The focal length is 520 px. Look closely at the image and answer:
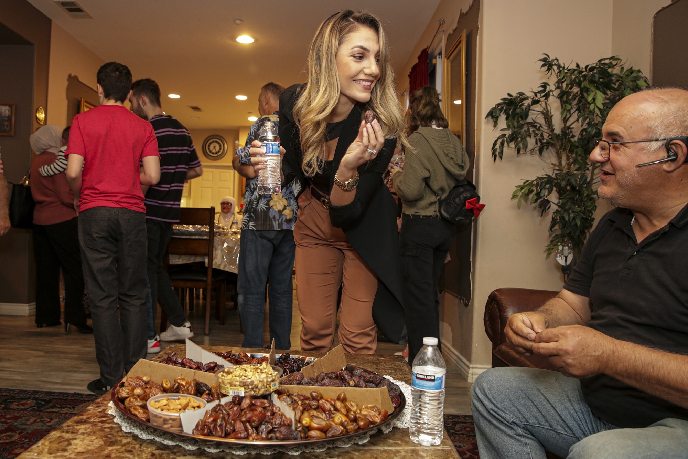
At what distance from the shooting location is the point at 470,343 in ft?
9.95

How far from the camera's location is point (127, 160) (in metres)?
2.43

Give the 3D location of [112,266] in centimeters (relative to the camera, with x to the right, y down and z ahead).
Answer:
(-109, 17, 243)

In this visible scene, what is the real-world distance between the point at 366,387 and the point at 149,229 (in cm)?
240

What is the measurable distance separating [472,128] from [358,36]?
1.80 metres

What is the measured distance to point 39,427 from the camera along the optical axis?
2053 mm

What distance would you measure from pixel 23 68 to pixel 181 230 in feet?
7.17

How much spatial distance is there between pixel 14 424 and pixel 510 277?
2513 mm

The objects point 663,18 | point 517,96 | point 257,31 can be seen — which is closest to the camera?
point 663,18

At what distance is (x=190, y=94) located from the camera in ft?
25.6

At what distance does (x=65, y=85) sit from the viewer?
519cm

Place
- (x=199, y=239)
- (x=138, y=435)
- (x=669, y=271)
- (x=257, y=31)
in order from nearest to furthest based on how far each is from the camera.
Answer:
1. (x=138, y=435)
2. (x=669, y=271)
3. (x=199, y=239)
4. (x=257, y=31)

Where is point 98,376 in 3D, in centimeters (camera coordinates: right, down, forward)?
(-134, 80, 281)

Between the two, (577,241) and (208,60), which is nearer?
(577,241)

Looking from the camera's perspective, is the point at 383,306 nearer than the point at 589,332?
No

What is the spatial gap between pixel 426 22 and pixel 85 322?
3.82 m

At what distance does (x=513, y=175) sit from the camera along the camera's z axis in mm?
2941

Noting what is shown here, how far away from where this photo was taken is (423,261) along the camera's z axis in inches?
111

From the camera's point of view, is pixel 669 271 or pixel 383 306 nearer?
pixel 669 271

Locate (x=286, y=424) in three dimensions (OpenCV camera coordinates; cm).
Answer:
(-10, 33, 88)

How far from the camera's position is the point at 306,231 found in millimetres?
1747

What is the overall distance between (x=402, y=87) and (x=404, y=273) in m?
3.98

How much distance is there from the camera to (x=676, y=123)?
3.83 feet
